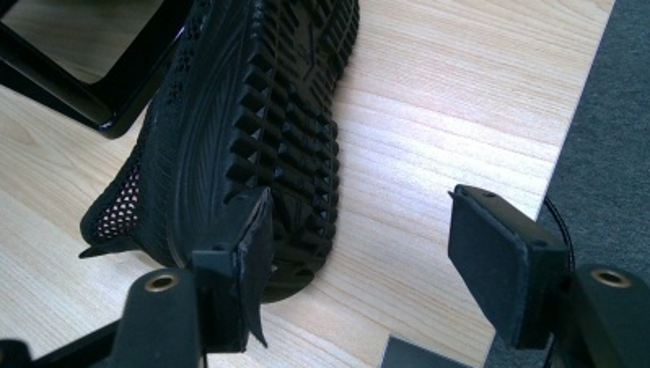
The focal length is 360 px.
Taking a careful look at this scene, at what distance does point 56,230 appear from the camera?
23.8 cm

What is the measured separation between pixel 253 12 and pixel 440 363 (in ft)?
0.574

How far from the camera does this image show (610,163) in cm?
77.6

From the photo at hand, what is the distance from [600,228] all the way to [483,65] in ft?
2.399

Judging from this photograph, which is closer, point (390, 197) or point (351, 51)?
point (390, 197)

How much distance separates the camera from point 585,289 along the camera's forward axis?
0.195ft

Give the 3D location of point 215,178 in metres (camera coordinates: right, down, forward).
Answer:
(-0.038, -0.002, 0.124)

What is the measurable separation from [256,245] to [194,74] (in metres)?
0.102

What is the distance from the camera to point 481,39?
0.222 m

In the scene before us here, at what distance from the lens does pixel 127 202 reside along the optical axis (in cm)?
18.1

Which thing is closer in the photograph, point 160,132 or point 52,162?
point 160,132

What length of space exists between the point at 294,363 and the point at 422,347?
0.063m

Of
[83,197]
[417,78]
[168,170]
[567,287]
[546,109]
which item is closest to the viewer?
[567,287]

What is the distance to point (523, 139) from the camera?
0.191 meters

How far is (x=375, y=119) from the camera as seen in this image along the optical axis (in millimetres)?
217

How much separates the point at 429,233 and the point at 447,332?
48mm

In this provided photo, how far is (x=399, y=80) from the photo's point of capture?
223mm

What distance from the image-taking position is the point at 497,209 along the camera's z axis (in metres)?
0.084

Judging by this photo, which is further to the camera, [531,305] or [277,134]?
[277,134]

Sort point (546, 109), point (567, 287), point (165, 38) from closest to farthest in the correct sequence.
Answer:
point (567, 287) → point (546, 109) → point (165, 38)

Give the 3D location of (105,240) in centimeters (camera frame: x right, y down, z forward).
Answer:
(-11.5, 3.0, 18.7)

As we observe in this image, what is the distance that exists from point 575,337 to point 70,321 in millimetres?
250

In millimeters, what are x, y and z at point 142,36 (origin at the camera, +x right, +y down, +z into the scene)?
(-142, -115, 277)
